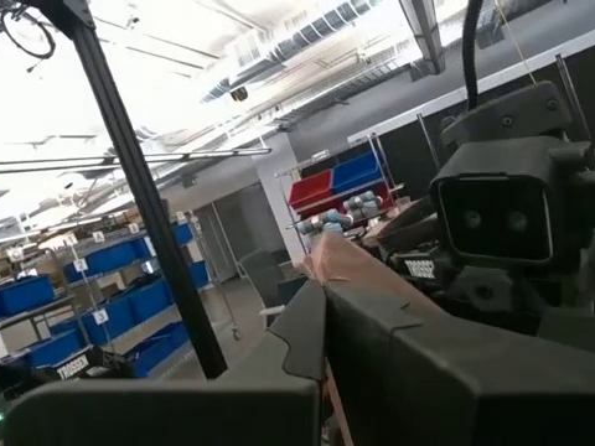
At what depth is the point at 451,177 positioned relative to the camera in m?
0.176

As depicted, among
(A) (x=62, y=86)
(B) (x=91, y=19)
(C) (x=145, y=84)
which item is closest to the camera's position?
(B) (x=91, y=19)

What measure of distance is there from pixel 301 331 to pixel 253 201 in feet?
17.650

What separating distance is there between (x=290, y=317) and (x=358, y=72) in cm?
502.3

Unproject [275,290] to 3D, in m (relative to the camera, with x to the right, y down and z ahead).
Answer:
(-0.166, 0.516, 3.050)

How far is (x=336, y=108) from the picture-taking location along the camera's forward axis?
533.7 centimetres

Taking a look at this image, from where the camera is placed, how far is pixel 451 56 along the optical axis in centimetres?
467.3

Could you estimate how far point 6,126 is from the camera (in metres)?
3.718

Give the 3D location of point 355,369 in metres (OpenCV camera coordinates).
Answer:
(0.011, 0.027, 0.073)

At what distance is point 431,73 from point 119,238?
3.935 m

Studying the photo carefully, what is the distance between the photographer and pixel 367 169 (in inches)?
171.67

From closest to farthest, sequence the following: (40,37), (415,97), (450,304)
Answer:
(450,304)
(40,37)
(415,97)

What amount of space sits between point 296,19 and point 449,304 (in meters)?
4.005

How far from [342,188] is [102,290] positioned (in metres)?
2.589

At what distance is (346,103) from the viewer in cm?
528.3

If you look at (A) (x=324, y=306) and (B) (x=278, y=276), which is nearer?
(A) (x=324, y=306)

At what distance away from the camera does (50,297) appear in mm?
3241

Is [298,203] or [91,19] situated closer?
[91,19]

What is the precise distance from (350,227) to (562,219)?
2660 millimetres

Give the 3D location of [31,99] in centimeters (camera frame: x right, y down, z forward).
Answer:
(-238.9, -110.8, 349.6)

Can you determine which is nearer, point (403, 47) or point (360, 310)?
point (360, 310)

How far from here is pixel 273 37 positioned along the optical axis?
3.812m

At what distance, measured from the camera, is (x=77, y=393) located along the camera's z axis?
0.108 feet
